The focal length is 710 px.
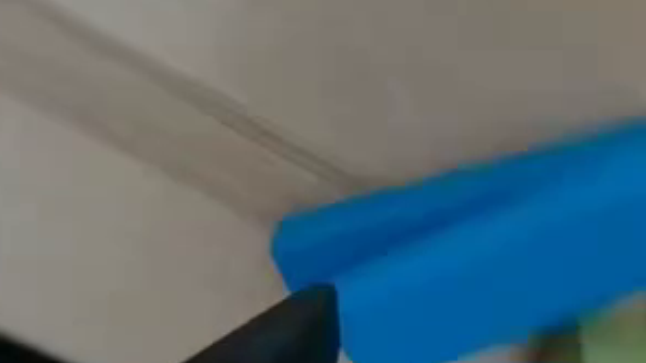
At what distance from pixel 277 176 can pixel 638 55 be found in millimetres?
86

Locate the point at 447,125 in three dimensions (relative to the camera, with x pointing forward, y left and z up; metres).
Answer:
(0.157, -0.028, 0.012)

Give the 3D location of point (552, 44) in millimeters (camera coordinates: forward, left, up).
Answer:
(145, -48, 29)

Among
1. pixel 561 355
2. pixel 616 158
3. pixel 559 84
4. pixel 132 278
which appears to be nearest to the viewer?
pixel 616 158

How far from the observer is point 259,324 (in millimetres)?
88

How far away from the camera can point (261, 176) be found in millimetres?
172

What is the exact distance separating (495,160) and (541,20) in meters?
0.031

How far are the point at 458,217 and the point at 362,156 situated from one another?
31 millimetres

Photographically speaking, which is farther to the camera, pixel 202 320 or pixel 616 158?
pixel 202 320

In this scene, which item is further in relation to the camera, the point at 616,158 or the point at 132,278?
the point at 132,278

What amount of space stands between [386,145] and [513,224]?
0.040m

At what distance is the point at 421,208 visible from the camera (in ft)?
0.487

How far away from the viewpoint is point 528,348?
0.585ft

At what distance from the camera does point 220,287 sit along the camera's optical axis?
0.619 ft

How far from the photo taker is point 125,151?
6.96 inches

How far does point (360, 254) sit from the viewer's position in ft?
0.504

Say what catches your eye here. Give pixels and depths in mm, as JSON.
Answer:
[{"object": "long blue rectangular block", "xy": [491, 256], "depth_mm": 136}]

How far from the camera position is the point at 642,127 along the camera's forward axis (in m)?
0.139
